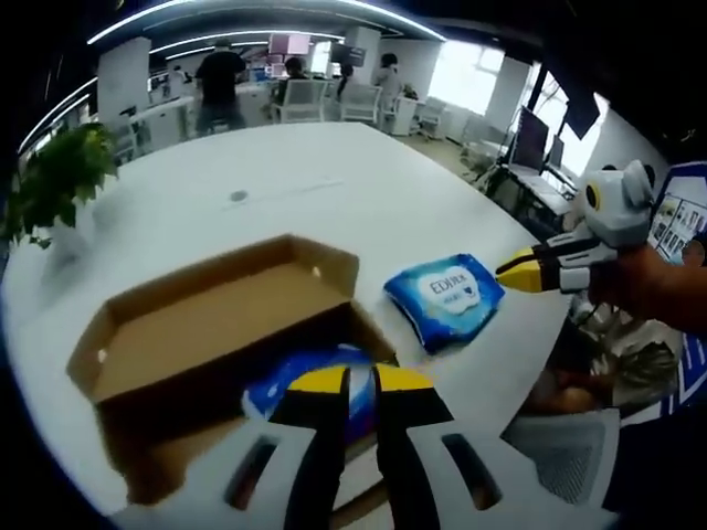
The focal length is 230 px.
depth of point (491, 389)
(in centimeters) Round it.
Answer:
Around 25 cm.
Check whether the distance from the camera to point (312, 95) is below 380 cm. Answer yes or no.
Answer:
yes
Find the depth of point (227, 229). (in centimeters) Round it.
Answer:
I'd say 36 cm.
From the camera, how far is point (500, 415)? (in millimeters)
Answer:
I'd estimate 219 mm.
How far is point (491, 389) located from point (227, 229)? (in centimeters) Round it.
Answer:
Just about 49 cm.
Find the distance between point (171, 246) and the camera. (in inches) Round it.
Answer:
Around 12 in.
